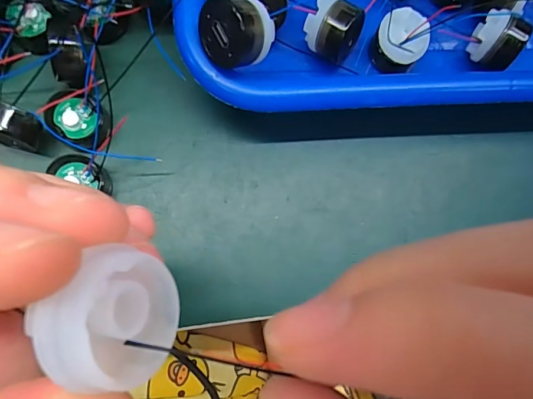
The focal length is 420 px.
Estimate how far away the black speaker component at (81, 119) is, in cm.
16.1
